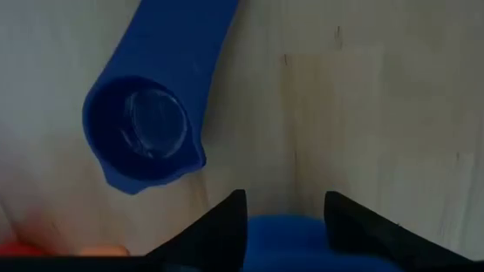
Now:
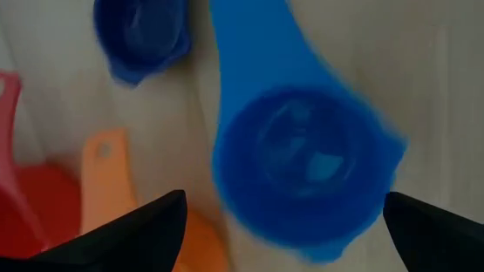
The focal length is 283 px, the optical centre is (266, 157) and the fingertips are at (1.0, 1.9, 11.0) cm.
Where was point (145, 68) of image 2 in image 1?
[148, 180]
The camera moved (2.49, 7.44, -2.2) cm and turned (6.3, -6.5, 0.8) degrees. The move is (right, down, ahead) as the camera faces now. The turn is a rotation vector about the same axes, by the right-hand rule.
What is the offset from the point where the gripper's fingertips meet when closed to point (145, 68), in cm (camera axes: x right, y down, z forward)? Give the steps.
In image 1: (148, 180)
Lens distortion: small
With the camera's turn undone = (148, 180) rotated by (-6.3, 6.5, -0.8) degrees = (183, 212)
Disparity in y = 212 - 68 = 144 px
Pixels from centre = 212 - 157 = 55 px
Depth = (focal length * move down - pixels from centre * move ahead) / disparity = (283 * 7.44 - 55 * (-2.2)) / 144 = (2105.52 - (-121)) / 144 = 2226.52 / 144 = 15.5 cm
Right of the camera = (x - centre x) * depth / focal length = (145 - 266) * 15.5 / 283 = -6.6 cm
Down from the camera = (y - centre y) * depth / focal length = (68 - 157) * 15.5 / 283 = -4.9 cm
Offset = (right, down, depth) - fingertips = (-6.6, -4.9, 15.5) - (1.0, 1.9, 11.0) = (-7.6, -6.8, 4.5) cm
Is that point where the fingertips would close? no
